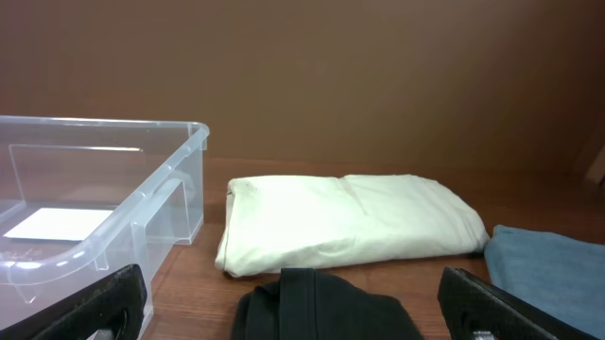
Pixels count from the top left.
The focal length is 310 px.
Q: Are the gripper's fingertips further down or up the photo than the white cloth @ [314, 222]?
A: down
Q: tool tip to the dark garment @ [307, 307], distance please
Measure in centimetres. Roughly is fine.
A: 17
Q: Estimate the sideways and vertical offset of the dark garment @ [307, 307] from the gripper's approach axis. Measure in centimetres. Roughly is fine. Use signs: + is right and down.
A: 1, 14
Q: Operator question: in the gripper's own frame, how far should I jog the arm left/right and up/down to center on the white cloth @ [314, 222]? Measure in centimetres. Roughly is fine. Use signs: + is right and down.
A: 2, 14
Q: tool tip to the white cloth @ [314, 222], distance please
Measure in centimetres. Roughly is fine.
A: 28
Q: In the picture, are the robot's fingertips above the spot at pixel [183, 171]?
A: no
